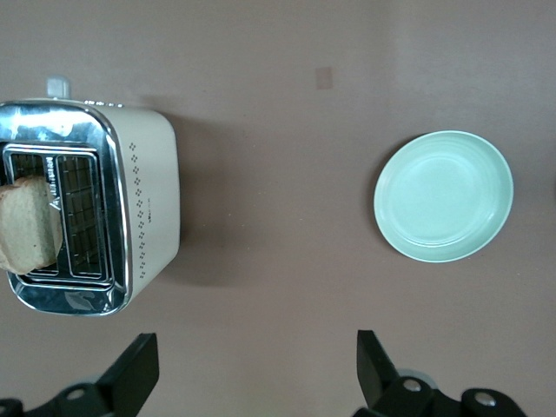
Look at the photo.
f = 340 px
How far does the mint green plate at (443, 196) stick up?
0.8 in
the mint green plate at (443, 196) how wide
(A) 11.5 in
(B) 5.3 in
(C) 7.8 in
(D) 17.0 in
C
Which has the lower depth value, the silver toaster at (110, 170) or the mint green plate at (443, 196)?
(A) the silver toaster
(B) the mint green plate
A
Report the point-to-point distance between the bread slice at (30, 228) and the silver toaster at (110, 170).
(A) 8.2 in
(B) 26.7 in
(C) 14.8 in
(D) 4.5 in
D
